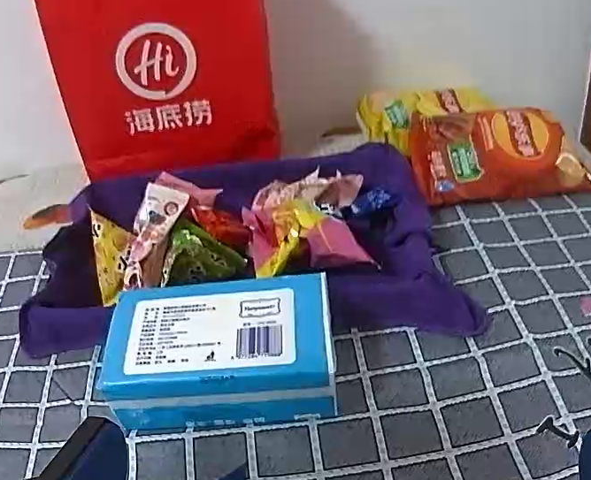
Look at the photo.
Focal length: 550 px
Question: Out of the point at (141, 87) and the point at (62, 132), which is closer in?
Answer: The point at (141, 87).

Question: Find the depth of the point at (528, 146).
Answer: 0.525m.

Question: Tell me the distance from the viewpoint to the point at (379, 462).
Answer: 0.326m.

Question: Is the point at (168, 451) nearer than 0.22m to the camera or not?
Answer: Nope.

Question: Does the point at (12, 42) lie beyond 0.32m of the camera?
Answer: Yep.

